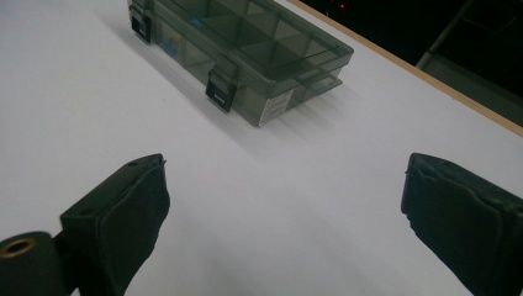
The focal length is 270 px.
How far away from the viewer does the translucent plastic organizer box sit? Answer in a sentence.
The depth is 24.0 cm.

